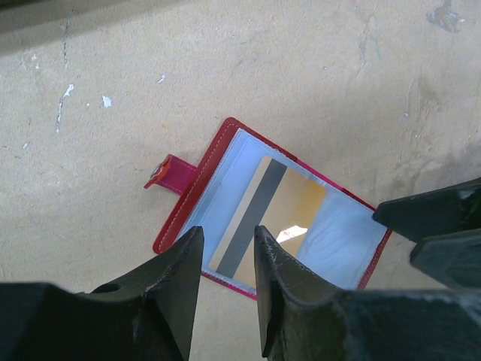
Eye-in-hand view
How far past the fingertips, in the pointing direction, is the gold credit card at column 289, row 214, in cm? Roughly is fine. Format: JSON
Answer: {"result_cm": 4}
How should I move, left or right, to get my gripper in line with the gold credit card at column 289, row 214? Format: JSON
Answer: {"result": "right"}
